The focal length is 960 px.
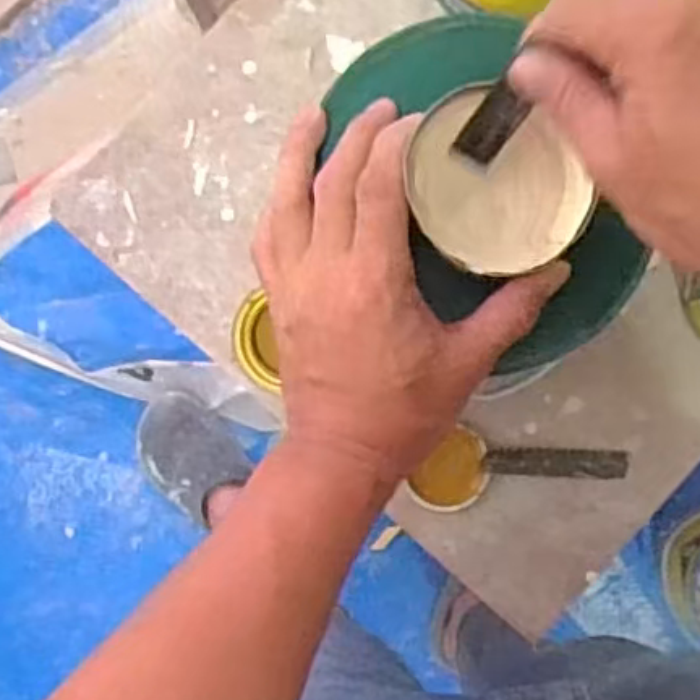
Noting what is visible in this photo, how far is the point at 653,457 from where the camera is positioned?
2.118 ft

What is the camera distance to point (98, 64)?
1.242 metres

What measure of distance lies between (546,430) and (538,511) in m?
0.056

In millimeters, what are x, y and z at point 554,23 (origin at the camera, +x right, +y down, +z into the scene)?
(76, -121, 354)

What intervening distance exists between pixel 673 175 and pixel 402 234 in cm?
13.3

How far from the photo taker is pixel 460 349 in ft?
1.394

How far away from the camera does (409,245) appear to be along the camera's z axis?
0.419 meters

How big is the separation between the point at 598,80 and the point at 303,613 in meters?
0.228

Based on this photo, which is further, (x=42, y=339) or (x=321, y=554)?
(x=42, y=339)

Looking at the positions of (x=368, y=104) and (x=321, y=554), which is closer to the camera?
(x=321, y=554)

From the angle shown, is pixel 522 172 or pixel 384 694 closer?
pixel 522 172

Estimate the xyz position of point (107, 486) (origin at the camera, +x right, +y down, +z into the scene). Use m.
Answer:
(-0.305, 0.173, 1.238)

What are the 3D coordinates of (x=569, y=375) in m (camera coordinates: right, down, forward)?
(0.151, 0.017, 0.652)

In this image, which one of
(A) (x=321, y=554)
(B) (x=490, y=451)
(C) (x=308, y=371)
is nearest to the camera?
(A) (x=321, y=554)

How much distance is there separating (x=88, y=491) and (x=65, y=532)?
5.9 centimetres

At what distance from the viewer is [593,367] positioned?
650 mm

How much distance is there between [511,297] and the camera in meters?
0.429

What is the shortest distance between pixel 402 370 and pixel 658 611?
912 mm

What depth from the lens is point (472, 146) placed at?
422 millimetres

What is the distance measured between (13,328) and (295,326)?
0.881 m

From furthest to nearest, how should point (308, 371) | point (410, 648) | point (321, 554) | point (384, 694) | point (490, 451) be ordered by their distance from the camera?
1. point (410, 648)
2. point (490, 451)
3. point (384, 694)
4. point (308, 371)
5. point (321, 554)

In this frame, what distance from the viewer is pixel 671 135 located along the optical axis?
310 millimetres

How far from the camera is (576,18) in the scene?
0.345m
